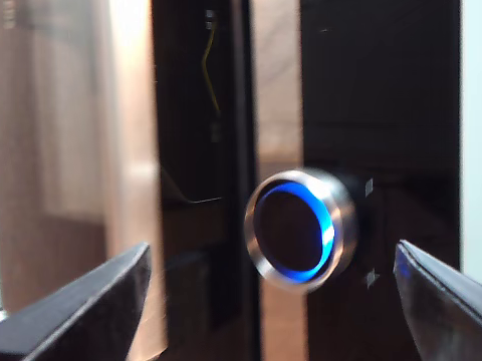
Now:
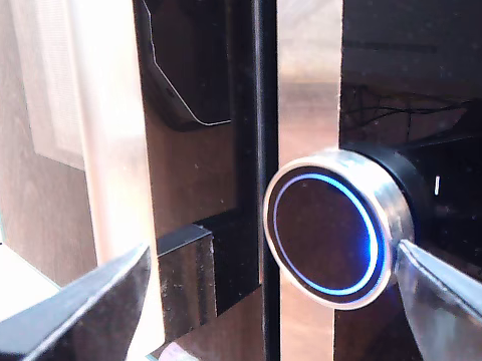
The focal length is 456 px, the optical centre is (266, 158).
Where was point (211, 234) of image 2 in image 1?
[204, 256]
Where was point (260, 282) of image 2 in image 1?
[245, 293]
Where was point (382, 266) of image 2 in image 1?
[336, 246]
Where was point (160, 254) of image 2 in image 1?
[163, 268]
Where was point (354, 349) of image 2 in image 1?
[322, 336]
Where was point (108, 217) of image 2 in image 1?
[126, 231]
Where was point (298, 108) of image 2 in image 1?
[273, 144]
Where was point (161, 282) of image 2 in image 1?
[163, 293]
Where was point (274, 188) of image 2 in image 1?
[256, 200]
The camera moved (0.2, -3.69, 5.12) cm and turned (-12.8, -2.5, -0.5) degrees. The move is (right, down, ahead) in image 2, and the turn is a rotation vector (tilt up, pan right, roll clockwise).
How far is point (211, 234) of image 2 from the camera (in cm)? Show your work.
Same point in image 1: (204, 256)
Lens distortion: small
With the camera's turn undone = (204, 256) rotated by (12.8, 2.5, 0.5) degrees = (225, 152)
Shift in y = 152 - 234 = -82 px
Pixels from centre = 152 - 158 = -6 px
Depth = (focal length × move down - pixels from centre × move ahead) / shift = (456 × (-3.69) - (-6) × 5.12) / (-82) = (-1682.64 - (-30.72)) / (-82) = -1651.92 / (-82) = 20.1 cm
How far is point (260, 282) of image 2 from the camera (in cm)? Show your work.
Same point in image 1: (245, 293)
Lens distortion: small
With the camera's turn undone = (245, 293) rotated by (12.8, 2.5, 0.5) degrees = (265, 187)
Shift in y = 187 - 282 = -95 px
Pixels from centre = 187 - 158 = 29 px
Depth = (focal length × move down - pixels from centre × move ahead) / shift = (456 × (-3.69) - 29 × 5.12) / (-95) = (-1682.64 - 148.48) / (-95) = -1831.12 / (-95) = 19.3 cm
